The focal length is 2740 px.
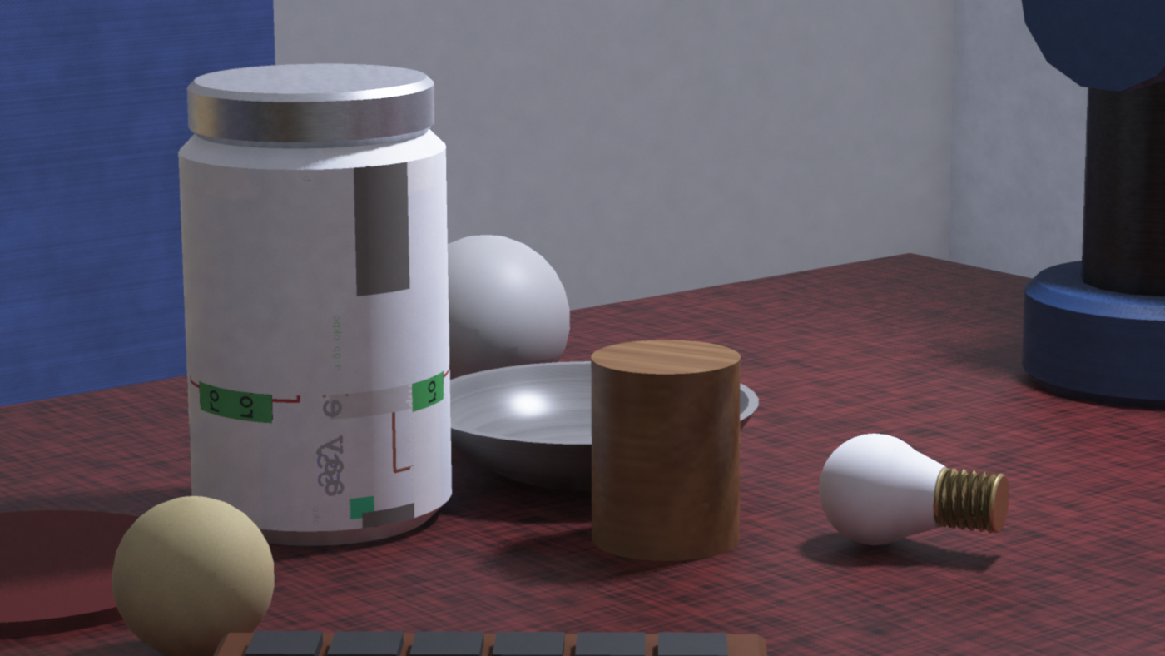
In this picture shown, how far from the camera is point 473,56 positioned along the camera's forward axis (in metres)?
4.429

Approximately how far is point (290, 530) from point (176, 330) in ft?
6.314

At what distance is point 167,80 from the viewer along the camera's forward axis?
8.559ft

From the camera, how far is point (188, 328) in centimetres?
77.5

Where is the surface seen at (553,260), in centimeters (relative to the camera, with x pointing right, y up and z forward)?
(-4.8, 11.2, 458.8)

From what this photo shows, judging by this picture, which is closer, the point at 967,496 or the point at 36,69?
the point at 967,496

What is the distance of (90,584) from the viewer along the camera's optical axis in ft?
2.373

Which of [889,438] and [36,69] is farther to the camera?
[36,69]

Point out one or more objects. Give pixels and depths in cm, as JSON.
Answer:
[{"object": "jar", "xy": [317, 300], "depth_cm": 74.9}, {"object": "bulb", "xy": [904, 493], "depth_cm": 75.0}]

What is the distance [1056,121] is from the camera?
4.789 metres

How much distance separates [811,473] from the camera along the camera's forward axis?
840 mm

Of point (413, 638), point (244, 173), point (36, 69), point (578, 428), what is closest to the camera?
point (413, 638)

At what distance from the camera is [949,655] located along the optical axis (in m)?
0.677

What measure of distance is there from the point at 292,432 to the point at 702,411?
0.372ft

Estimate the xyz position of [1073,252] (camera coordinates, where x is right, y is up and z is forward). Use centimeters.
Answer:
(85.8, 13.2, 479.5)

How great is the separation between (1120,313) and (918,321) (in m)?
0.148

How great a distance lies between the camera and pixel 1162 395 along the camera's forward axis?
0.910 m

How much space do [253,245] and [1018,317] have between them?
1.319ft
